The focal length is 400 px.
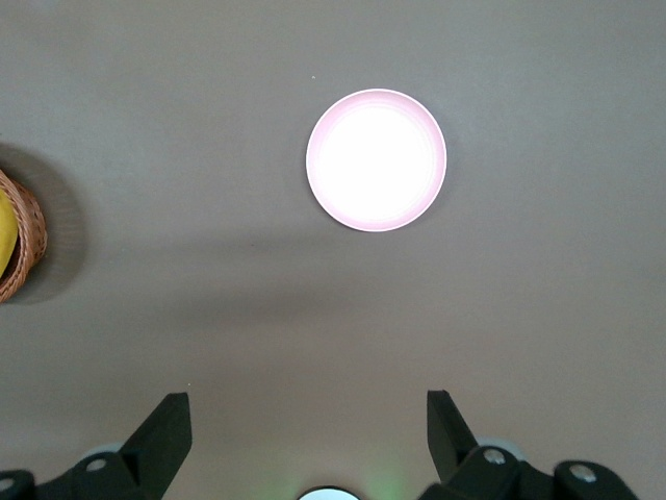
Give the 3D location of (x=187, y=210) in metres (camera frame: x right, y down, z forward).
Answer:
(-0.227, -0.063, 0.617)

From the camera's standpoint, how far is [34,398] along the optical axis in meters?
0.696

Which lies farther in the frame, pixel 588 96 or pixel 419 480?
pixel 419 480

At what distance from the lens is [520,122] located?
569mm

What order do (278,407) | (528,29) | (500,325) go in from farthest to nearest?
(278,407)
(500,325)
(528,29)

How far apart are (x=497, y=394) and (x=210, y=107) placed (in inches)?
24.91

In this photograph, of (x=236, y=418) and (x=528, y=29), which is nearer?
(x=528, y=29)

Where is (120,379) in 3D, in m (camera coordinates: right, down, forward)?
(-0.367, 0.218, 0.681)

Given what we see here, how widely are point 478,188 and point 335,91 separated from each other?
250mm

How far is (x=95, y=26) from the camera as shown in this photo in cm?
57.0

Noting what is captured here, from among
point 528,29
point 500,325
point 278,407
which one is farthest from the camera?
point 278,407

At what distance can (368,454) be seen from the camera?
687mm

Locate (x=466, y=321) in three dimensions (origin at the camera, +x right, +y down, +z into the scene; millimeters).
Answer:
(206, 109, 631)

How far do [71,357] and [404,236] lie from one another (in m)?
0.592

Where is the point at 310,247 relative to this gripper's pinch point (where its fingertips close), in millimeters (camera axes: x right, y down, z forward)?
(-27, -66, 456)

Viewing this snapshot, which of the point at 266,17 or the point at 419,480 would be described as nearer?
the point at 266,17

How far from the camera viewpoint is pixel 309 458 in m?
0.695

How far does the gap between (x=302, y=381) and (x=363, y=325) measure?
142 mm

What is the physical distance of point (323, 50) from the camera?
0.563 meters

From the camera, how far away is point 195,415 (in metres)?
0.688

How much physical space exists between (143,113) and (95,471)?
0.599 metres

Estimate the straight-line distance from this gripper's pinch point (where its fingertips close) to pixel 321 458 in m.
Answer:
0.609

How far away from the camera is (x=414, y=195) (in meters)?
0.585

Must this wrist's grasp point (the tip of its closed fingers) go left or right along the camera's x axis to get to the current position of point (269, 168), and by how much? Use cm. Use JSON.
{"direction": "left", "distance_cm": 8.8}

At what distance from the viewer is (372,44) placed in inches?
22.00

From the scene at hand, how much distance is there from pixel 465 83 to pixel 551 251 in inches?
10.93

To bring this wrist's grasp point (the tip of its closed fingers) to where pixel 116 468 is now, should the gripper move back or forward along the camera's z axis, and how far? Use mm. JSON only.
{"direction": "back", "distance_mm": 62}
